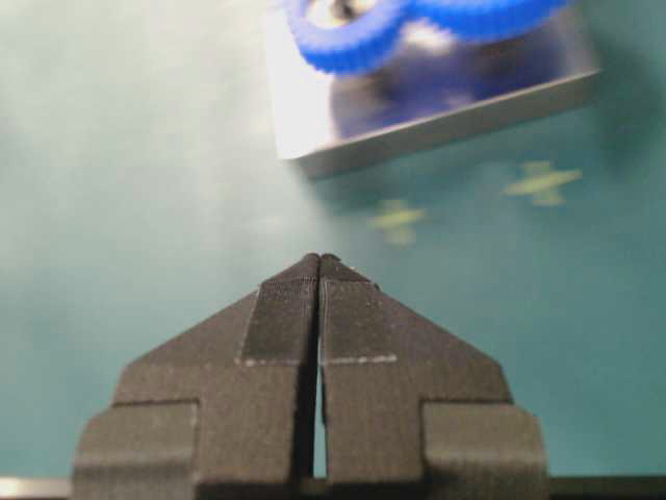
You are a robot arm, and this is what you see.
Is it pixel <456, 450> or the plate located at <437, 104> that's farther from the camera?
the plate located at <437, 104>
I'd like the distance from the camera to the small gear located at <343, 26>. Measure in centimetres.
31.4 cm
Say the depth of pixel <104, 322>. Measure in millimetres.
360 mm
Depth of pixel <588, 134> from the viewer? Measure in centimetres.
33.2 cm
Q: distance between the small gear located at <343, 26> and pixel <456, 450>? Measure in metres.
0.272 m
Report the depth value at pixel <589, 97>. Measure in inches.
13.4 in
